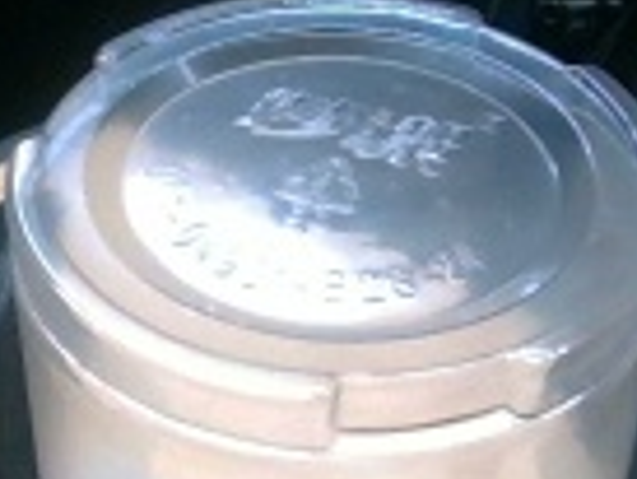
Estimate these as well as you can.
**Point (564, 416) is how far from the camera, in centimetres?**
6.8

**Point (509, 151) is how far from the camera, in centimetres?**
7.8

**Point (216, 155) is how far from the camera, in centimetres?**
7.7

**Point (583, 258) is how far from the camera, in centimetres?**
7.0

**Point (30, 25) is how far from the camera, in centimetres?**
131.8

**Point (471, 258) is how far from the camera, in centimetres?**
6.9

